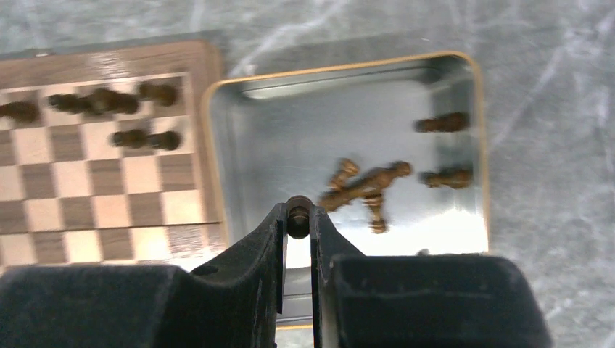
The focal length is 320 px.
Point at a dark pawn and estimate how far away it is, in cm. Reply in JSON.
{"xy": [165, 141], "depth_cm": 23.6}
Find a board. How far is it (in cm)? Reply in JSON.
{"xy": [105, 203], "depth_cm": 26.1}
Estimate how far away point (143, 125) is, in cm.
25.0
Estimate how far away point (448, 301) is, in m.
0.032
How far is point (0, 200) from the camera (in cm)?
26.8
